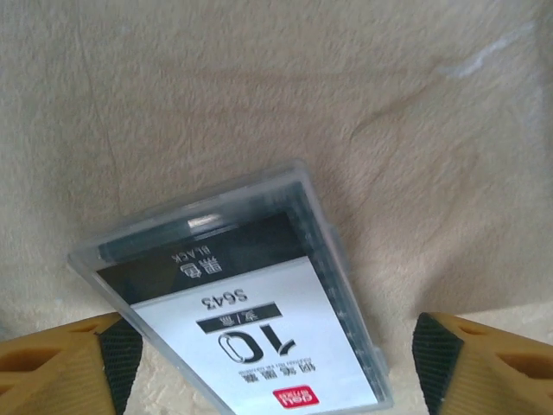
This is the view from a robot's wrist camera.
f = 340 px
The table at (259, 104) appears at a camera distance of 6.0 centimeters.
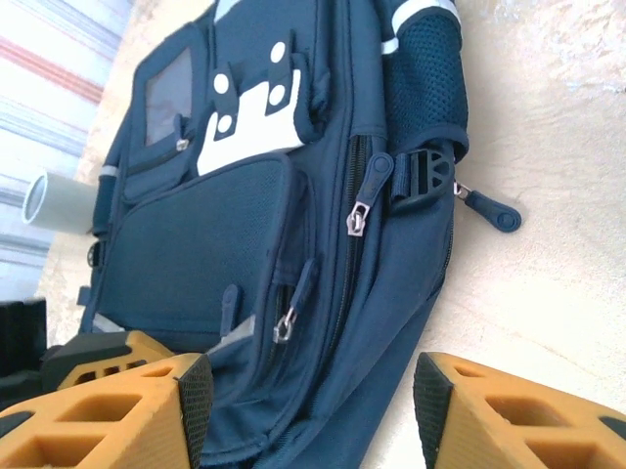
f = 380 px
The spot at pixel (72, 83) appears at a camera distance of 67.6 centimeters.
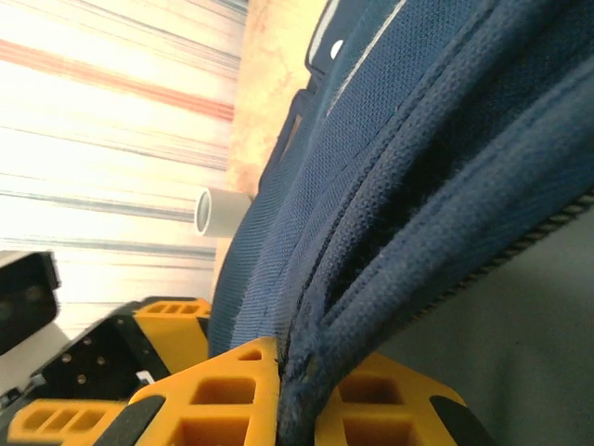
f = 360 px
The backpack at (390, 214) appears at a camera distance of 6.6 centimeters.
